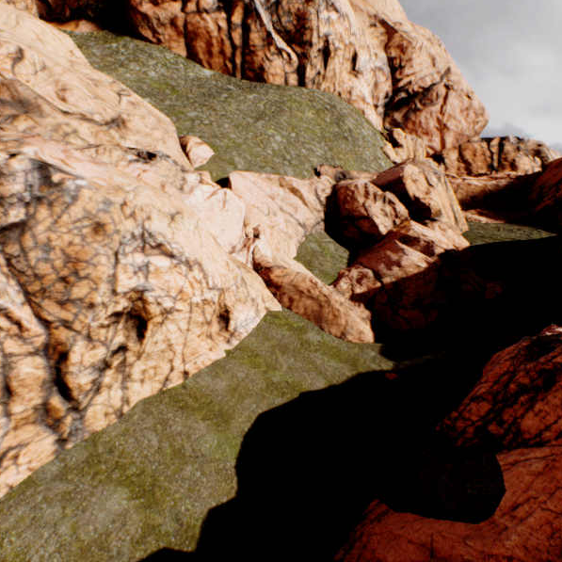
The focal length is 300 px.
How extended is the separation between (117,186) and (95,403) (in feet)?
23.8

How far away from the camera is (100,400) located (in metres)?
9.88

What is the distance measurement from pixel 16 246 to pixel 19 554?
7.98 meters

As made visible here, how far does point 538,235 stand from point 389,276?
18.3 metres

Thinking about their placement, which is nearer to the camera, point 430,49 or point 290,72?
point 290,72

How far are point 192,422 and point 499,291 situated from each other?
1858cm

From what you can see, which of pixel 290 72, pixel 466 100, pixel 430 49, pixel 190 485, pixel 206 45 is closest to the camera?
pixel 190 485

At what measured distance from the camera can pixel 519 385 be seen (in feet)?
27.9

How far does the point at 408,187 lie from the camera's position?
25.4 metres

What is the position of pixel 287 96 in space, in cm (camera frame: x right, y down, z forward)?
(84, -2366, 3894)

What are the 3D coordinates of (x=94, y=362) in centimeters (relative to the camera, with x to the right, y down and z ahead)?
(-564, 249, 907)

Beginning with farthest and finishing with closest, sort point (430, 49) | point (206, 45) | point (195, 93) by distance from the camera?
1. point (430, 49)
2. point (206, 45)
3. point (195, 93)

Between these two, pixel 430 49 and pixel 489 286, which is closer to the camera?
pixel 489 286

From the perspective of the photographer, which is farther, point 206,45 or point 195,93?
point 206,45

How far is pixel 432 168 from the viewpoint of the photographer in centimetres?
2853

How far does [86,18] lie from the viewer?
38285mm

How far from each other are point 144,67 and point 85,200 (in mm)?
34966

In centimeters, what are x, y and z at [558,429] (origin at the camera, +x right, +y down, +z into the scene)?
(664, 357, 721)

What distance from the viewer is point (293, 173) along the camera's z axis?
92.3 ft

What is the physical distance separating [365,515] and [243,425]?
4789 mm

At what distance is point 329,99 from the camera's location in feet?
145

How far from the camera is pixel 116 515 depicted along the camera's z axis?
8.41 metres

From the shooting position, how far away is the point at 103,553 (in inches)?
306
